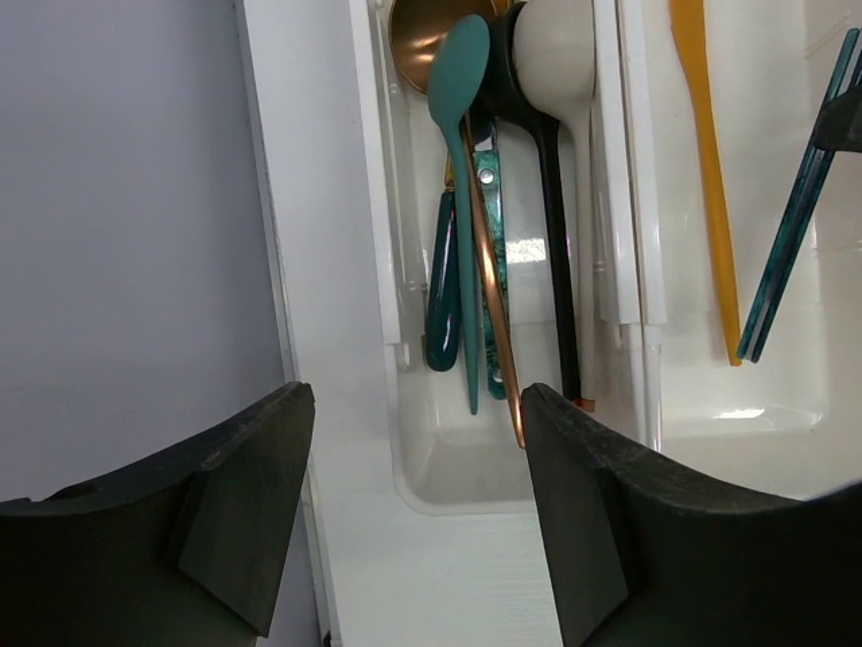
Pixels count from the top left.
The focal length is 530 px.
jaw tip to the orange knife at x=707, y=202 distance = 17.1cm
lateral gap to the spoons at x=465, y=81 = right: 1.8cm
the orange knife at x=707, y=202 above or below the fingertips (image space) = above
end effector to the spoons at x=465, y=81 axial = 12.6cm
